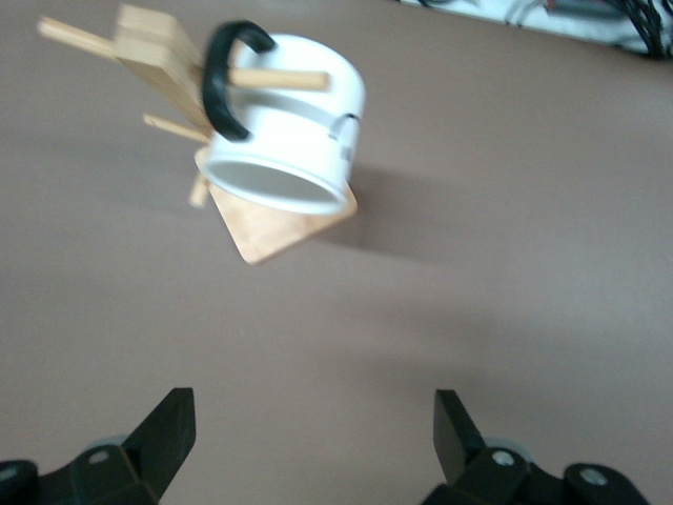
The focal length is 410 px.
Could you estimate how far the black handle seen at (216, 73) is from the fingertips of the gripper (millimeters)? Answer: 165 millimeters from the fingertips.
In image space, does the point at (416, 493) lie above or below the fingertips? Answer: In the image, the point at (416, 493) is below the fingertips.
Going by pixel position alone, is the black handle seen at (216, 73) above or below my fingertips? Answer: The black handle seen at (216, 73) appears above the fingertips in the image.
